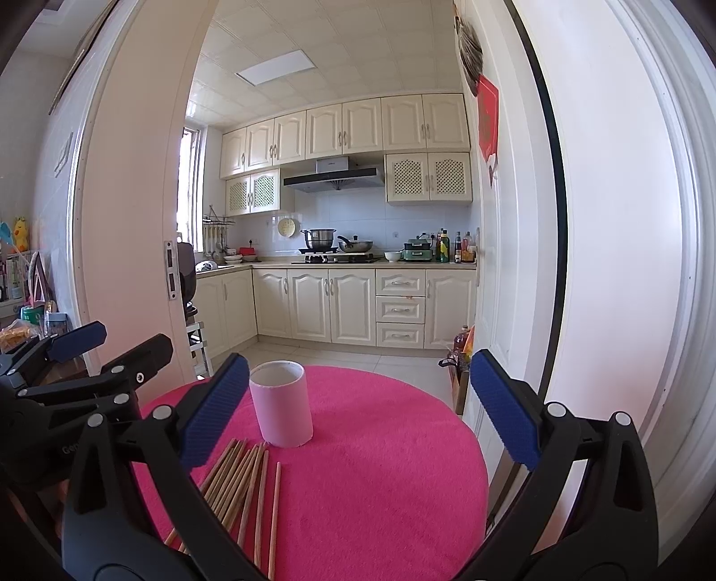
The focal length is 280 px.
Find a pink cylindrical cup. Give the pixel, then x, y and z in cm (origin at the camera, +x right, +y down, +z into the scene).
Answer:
(282, 405), at (-9.8, 16.5, 31.2)

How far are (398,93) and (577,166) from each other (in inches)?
89.85

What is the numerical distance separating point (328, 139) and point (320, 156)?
174mm

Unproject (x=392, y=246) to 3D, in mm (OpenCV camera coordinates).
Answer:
(301, -274, 2594)

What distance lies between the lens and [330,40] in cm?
130.1

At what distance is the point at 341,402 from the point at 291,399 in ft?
0.499

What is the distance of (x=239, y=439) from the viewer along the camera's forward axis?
0.325m

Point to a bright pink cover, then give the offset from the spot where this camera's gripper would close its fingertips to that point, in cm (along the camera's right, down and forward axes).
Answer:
[385, 469], offset (3.0, 20.6, 15.0)

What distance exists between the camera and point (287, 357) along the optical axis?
223.9cm

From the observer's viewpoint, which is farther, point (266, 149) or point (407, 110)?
point (266, 149)

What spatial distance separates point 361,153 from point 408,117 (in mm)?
532

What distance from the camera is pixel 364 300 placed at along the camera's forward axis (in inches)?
88.32

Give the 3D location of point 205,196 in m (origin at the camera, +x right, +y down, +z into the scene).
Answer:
(-1.626, -0.827, 2.496)

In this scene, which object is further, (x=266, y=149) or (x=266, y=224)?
(x=266, y=224)

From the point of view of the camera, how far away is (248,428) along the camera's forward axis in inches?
14.05

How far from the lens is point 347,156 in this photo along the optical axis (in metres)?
2.313

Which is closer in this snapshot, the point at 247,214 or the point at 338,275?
the point at 338,275

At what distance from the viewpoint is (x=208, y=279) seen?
1.940 m

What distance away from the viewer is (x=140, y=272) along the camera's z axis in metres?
0.452
